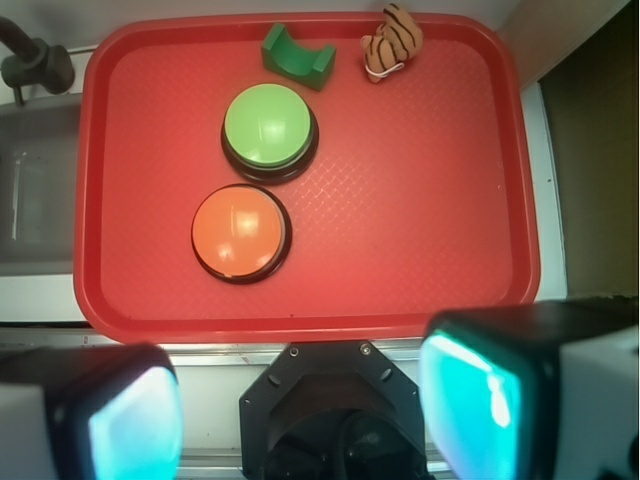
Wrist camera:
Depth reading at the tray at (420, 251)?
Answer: 294 mm
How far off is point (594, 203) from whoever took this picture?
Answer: 265 mm
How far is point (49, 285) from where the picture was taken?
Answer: 293 mm
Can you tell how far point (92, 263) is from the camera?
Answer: 280 mm
